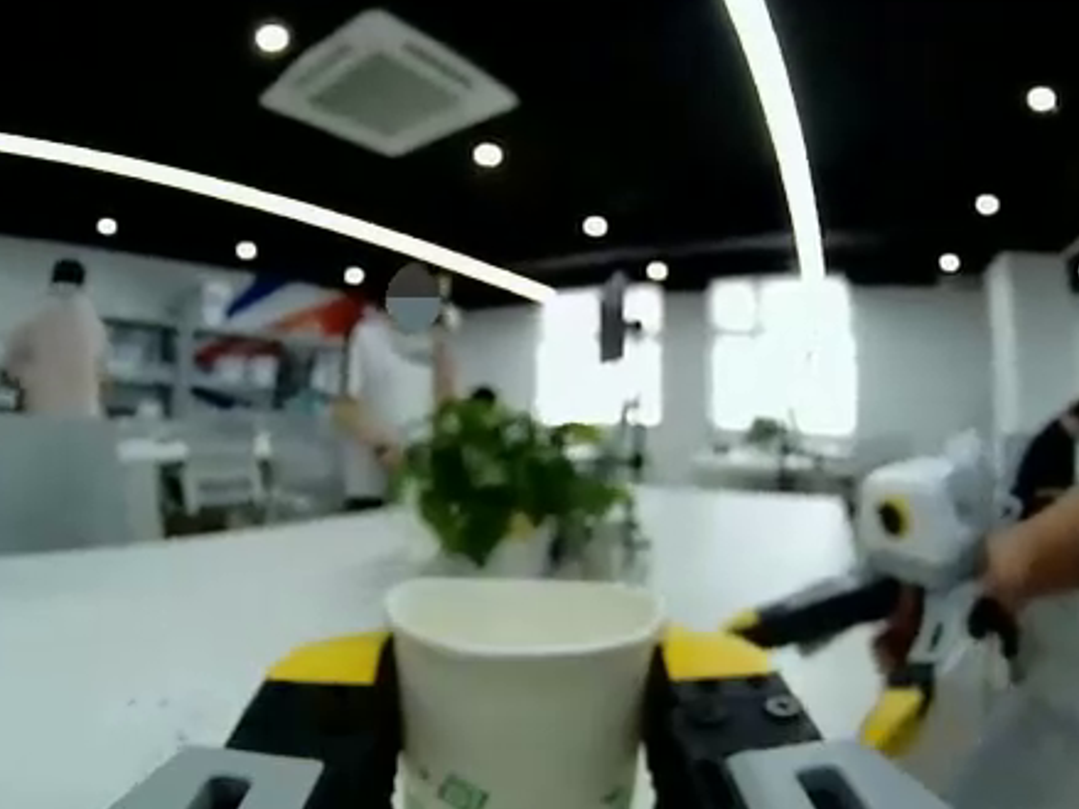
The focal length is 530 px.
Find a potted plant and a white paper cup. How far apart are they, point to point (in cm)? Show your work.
Potted plant: pixel (505, 493), depth ≈ 74.7 cm
White paper cup: pixel (519, 672), depth ≈ 7.8 cm
Gap in the image plane ≈ 7.5 cm
Depth gap = 74.7 − 7.8 = 66.9 cm
Distance = √(gap in the image plane² + depth gap²) = √(7.5² + 66.9²) = 67.3 cm
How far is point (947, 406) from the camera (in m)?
3.798
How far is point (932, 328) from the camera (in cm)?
392.8
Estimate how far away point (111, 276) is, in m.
3.833
